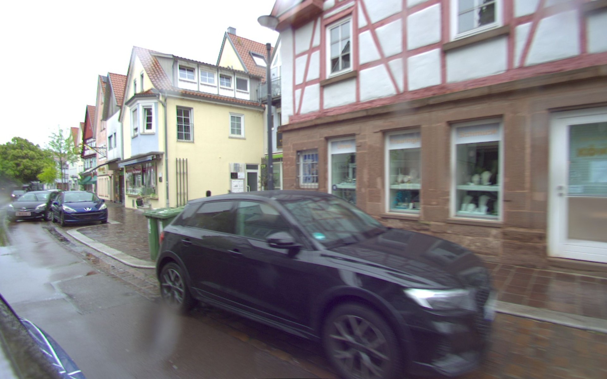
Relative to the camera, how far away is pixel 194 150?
17.7 meters

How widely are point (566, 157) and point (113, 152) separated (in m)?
29.9

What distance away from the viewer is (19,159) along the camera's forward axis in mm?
72844

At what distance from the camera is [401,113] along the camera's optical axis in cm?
641

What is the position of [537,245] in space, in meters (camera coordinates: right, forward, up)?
(3.64, 4.82, -0.85)

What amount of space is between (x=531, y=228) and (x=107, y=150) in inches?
1279

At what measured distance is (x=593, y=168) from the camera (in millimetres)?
4739

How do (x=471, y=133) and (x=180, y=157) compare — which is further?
(x=180, y=157)

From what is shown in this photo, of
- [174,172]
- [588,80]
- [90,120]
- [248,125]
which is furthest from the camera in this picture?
[90,120]

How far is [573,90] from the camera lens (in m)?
4.52

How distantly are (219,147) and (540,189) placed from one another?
53.8ft

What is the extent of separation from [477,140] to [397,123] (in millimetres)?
1502

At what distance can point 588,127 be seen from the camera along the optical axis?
4.73m

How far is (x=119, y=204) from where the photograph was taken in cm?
2816

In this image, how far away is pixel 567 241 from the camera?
4.73m

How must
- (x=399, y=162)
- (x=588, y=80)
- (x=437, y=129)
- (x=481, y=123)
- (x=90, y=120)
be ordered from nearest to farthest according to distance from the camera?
(x=588, y=80) < (x=481, y=123) < (x=437, y=129) < (x=399, y=162) < (x=90, y=120)

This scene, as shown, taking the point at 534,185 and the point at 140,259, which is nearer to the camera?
the point at 534,185

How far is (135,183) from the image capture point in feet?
79.1

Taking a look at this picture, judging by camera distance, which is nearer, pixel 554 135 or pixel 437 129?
pixel 554 135

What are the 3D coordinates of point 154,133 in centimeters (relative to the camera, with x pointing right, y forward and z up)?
(-785, 1719, 293)

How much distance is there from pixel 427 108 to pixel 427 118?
0.18 m

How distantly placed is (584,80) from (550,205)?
1.77 m

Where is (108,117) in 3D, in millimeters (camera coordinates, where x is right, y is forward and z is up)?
(-17390, 28878, 6297)
